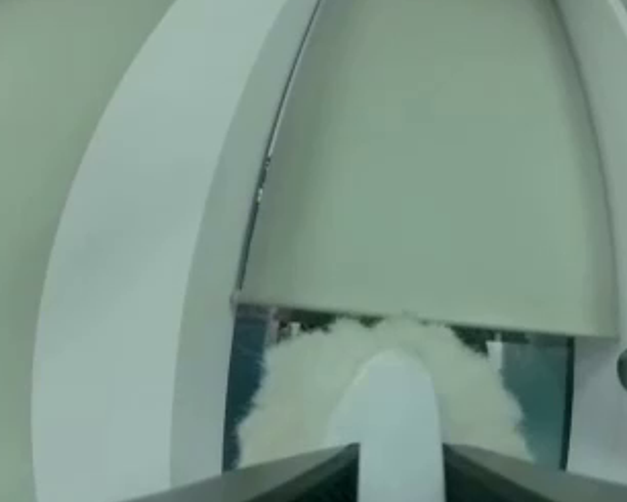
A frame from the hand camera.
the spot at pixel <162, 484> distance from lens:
0.29 metres.
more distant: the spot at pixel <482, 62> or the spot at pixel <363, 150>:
The spot at pixel <482, 62>.
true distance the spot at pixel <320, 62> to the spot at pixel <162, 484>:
0.76 metres.
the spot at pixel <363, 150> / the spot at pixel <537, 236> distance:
0.38 metres.
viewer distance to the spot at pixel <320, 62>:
0.64 metres.
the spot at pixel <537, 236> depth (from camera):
0.50 metres.
